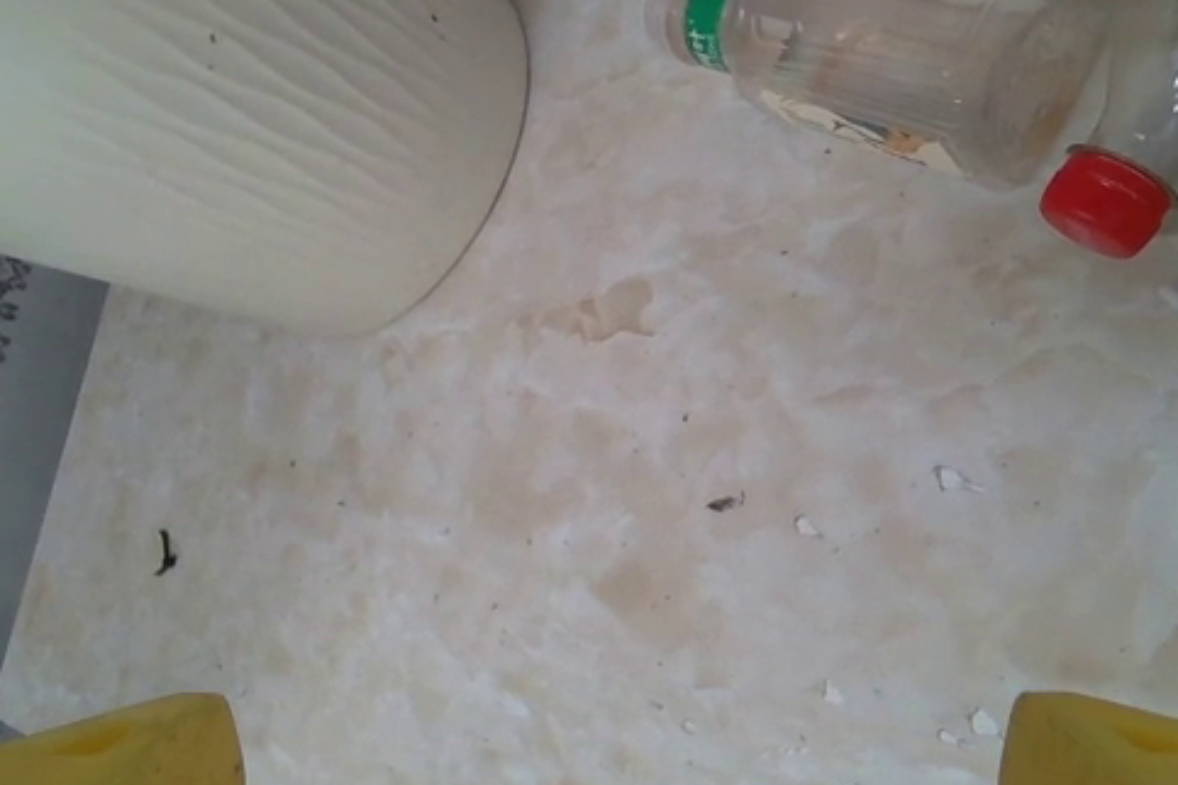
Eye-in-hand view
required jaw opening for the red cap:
3 centimetres
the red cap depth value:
25 centimetres
